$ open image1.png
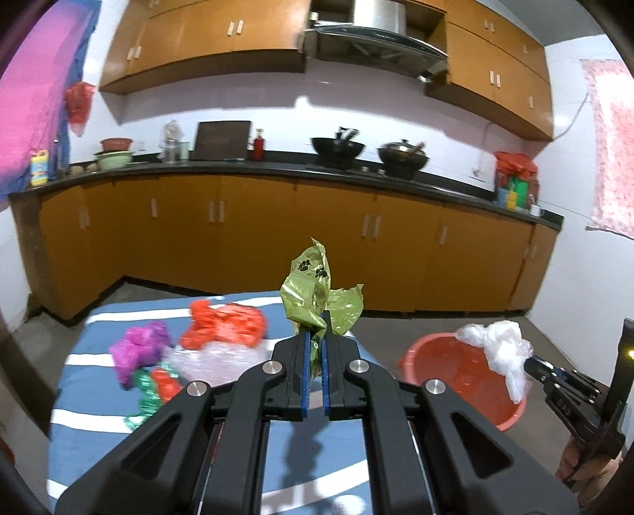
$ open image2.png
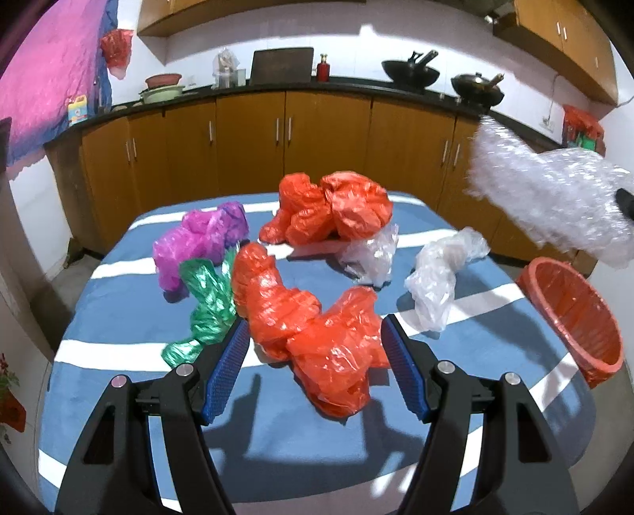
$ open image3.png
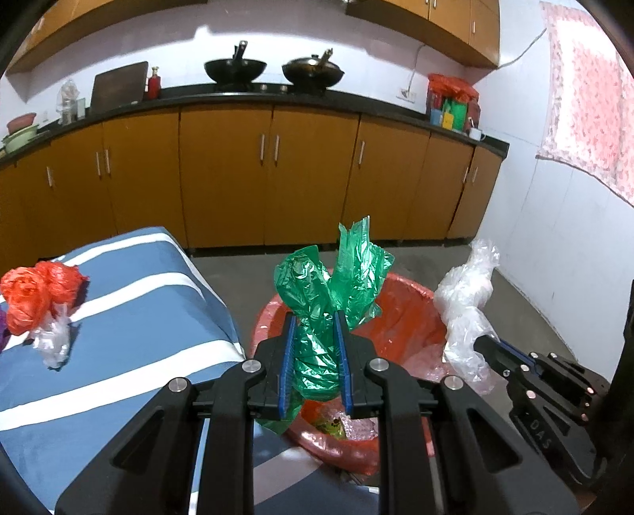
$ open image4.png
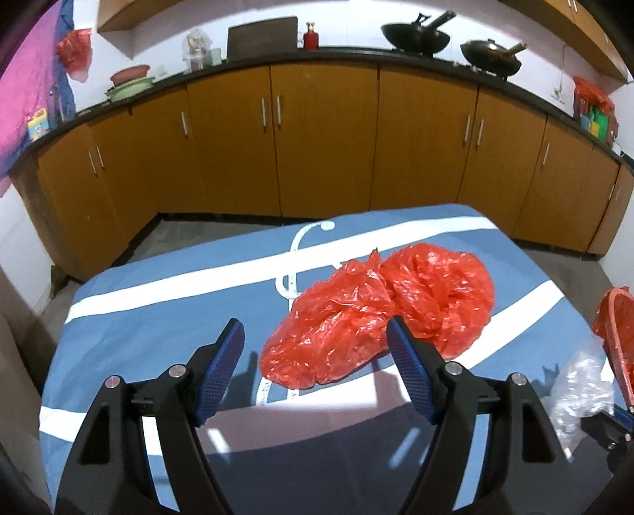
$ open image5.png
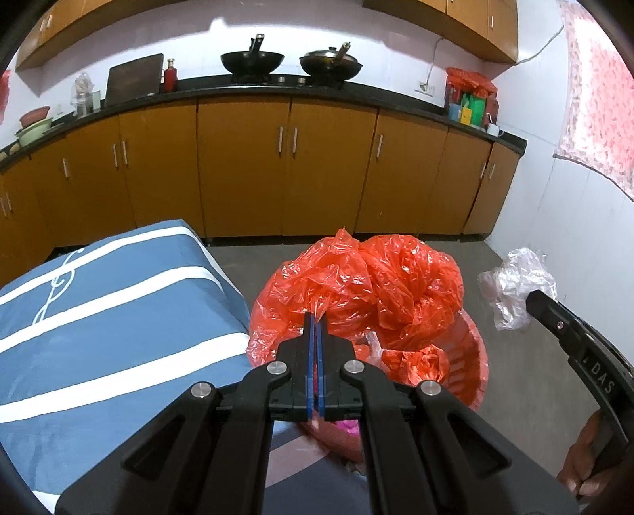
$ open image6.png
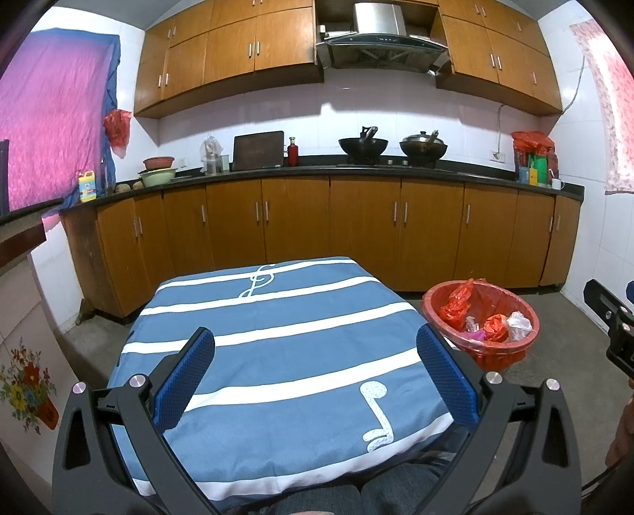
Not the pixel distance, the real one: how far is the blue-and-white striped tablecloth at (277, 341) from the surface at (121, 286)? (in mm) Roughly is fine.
1300 mm
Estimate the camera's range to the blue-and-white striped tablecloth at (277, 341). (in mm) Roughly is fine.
371 mm
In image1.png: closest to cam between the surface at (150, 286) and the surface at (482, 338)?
the surface at (482, 338)
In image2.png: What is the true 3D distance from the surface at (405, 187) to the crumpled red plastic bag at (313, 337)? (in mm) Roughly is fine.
1051 mm
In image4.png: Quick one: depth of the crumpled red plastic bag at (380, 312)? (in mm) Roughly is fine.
131 mm
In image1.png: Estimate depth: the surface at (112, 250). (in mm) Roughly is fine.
1115 mm
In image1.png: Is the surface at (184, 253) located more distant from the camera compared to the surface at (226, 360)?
yes
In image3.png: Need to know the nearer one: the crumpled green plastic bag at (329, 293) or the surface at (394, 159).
the crumpled green plastic bag at (329, 293)
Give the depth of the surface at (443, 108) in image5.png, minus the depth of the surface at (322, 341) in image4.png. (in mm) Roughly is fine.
1236 mm
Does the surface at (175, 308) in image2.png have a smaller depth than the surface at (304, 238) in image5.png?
yes
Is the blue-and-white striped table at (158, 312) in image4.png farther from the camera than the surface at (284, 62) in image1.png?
no
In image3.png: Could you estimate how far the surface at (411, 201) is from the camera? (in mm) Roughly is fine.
1234 mm
